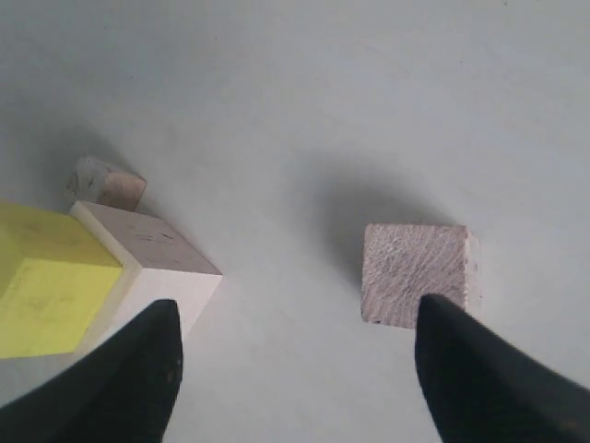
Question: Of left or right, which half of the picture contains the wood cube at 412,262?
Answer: right

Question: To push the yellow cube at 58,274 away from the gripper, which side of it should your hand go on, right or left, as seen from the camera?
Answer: right

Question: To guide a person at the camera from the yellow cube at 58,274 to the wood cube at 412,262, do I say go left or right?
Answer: right

